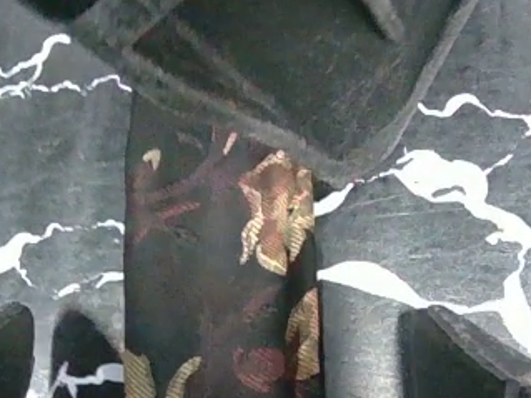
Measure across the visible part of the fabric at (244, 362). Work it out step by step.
Real size ≈ 4.0 cm
Edge pixels: (124, 362), (320, 362)
Apparent size = 320 - 124 = 196 px
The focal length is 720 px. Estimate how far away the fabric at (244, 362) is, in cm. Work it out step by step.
Depth = focal length × real size / apparent size = 720 × 4.0 / 196 = 14.7 cm
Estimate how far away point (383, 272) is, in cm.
16.1
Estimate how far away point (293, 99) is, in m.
0.098
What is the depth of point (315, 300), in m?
0.154
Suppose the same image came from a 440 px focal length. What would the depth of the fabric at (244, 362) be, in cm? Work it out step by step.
Depth = focal length × real size / apparent size = 440 × 4.0 / 196 = 9.0 cm
